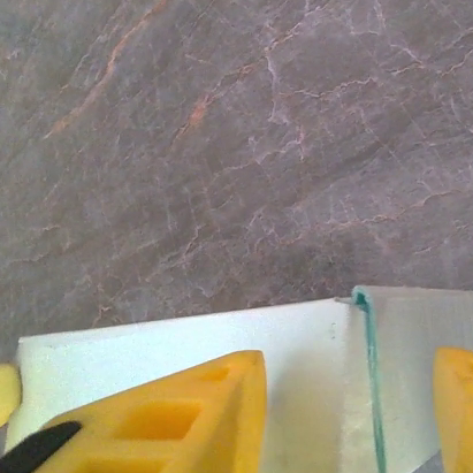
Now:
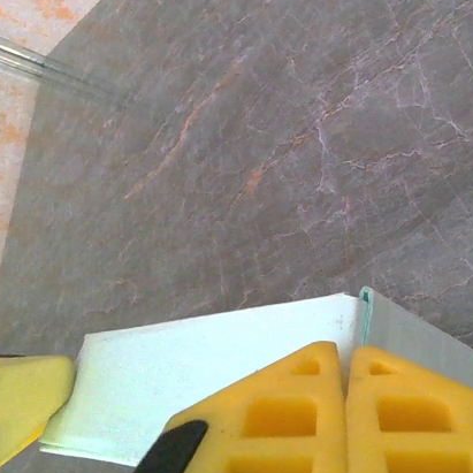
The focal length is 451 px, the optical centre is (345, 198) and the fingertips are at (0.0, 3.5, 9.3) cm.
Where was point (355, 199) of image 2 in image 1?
[309, 128]
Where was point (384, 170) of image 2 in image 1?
[339, 99]
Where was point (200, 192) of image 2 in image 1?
[137, 128]
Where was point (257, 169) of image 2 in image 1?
[201, 101]
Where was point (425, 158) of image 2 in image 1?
[381, 85]
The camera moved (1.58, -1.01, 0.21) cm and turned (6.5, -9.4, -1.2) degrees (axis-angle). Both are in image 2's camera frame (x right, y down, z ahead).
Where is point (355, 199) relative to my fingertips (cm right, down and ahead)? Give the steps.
Match in image 1: (309, 128)
Lens distortion: small
Without the rotation = (309, 128) rotated by (-6.5, 9.4, 1.2) degrees = (384, 180)
Disparity in x = 384 - 355 = 29 px
Pixels from centre = 384 - 345 = 39 px
Depth = (focal length × move right - pixels from centre × move ahead) / disparity = (451 × 1.58 - 39 × 0.21) / 29 = (712.58 - 8.19) / 29 = 704.39 / 29 = 24.3 cm
Right of the camera = (x - centre x) × depth / focal length = (355 - 345) × 24.3 / 451 = 0.5 cm
Down from the camera = (y - centre y) × depth / focal length = (199 - 198) × 24.3 / 451 = 0.1 cm
From the fingertips = (right, down, depth) - fingertips = (0.5, 0.1, 24.3) - (0.0, 3.5, 9.3) = (0.5, -3.4, 15.0) cm
Would closing now pinch that exact spot? no
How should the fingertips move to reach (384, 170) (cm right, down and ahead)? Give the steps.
Match in image 1: (339, 99)
Lens distortion: small
Without the rotation = (339, 99) rotated by (-6.5, 9.4, 1.2) degrees = (415, 151)
Disparity in x = 415 - 384 = 31 px
Pixels from centre = 415 - 345 = 70 px
Depth = (focal length × move right - pixels from centre × move ahead) / disparity = (451 × 1.58 - 70 × 0.21) / 31 = (712.58 - 14.7) / 31 = 697.88 / 31 = 22.5 cm
Right of the camera = (x - centre x) × depth / focal length = (384 - 345) × 22.5 / 451 = 1.9 cm
Down from the camera = (y - centre y) × depth / focal length = (170 - 198) × 22.5 / 451 = -1.4 cm
From the fingertips = (right, down, depth) - fingertips = (1.9, -1.4, 22.5) - (0.0, 3.5, 9.3) = (1.9, -4.9, 13.2) cm
Would closing now pinch that exact spot? no
